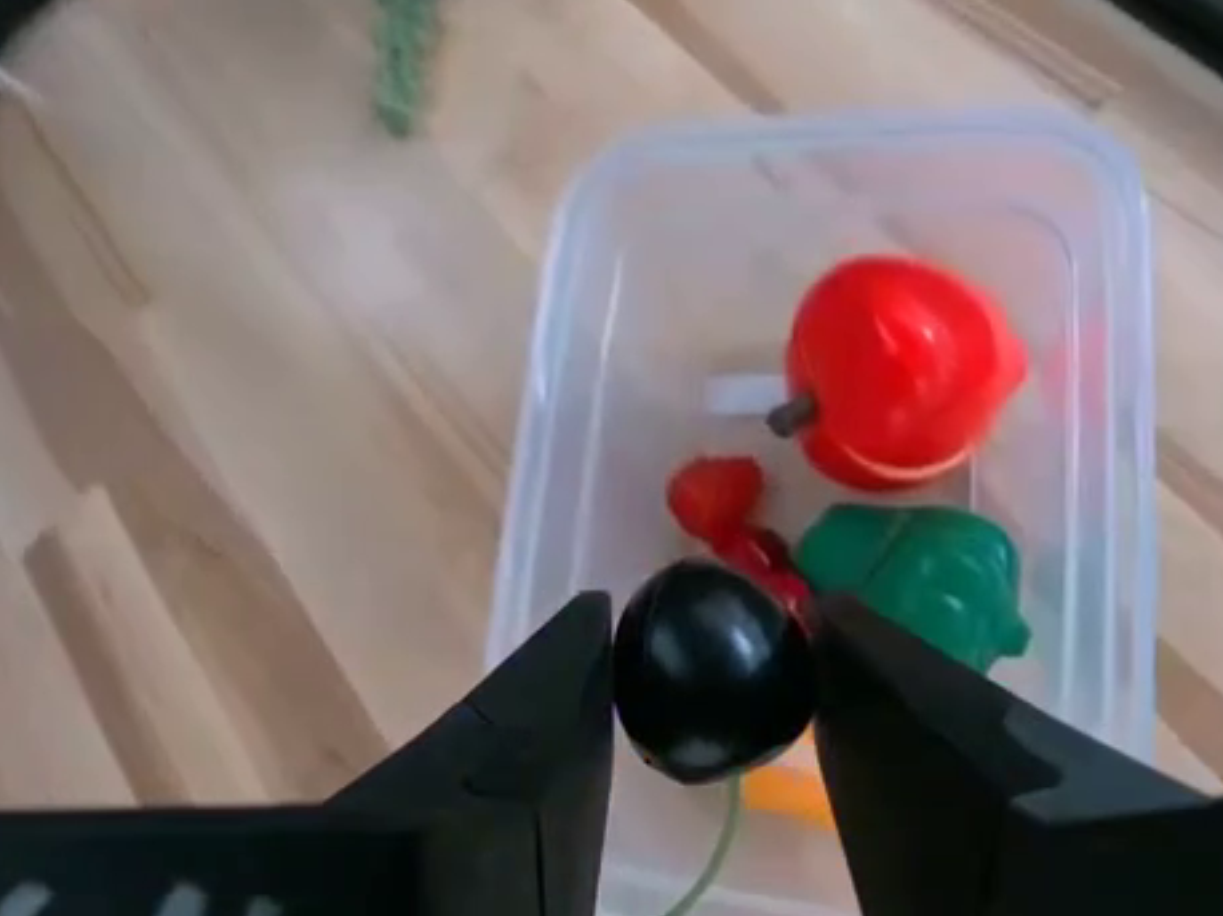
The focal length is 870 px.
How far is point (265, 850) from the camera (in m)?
0.035
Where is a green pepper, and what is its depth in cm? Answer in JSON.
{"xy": [917, 578], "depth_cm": 19.8}
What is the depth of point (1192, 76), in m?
0.256
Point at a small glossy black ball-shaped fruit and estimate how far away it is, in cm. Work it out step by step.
Location: (708, 663)
Edges: (631, 603), (780, 752)
Size in pixels = √((780 − 631)² + (752 − 603)²) = 211 px
True size ≈ 2.3 cm
Depth = focal length × true size ÷ size in pixels = 870 × 2.3 ÷ 211 = 9.5 cm
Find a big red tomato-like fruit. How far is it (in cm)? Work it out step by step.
Location: (903, 369)
Edges: (786, 372), (1026, 372)
Size in pixels = 1026 − 786 = 240 px
True size ≈ 6.0 cm
Depth = focal length × true size ÷ size in pixels = 870 × 6.0 ÷ 240 = 21.8 cm
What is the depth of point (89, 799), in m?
0.301
